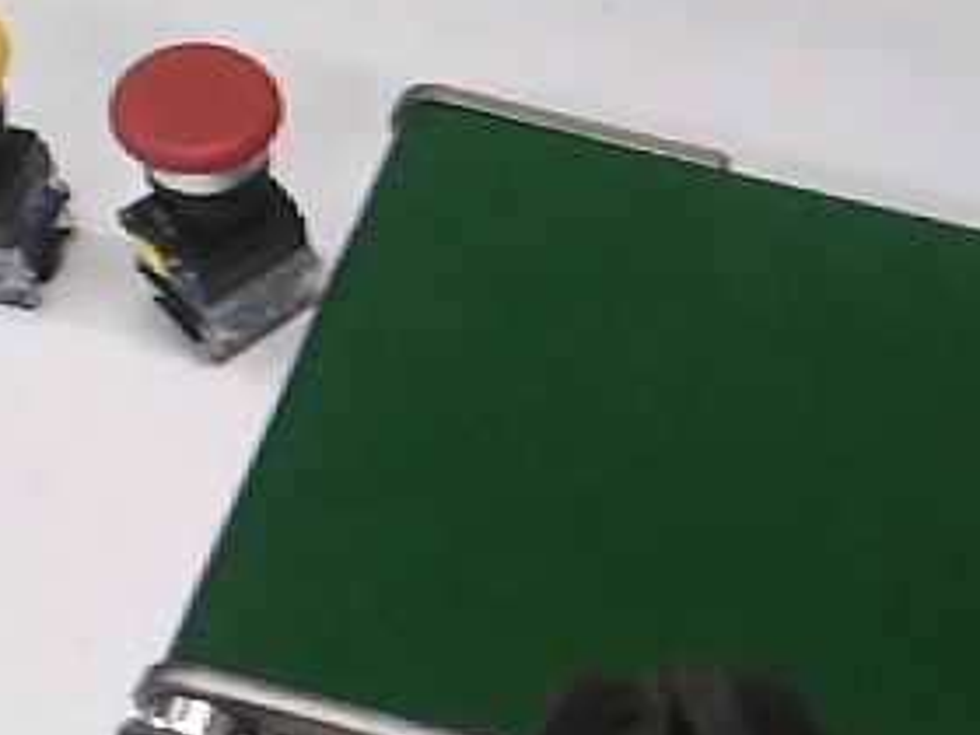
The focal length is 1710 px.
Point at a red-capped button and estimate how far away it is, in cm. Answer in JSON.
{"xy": [194, 103], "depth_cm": 38.7}
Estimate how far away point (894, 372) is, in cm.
36.6
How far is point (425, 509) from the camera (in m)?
0.338
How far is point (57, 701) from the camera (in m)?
0.380
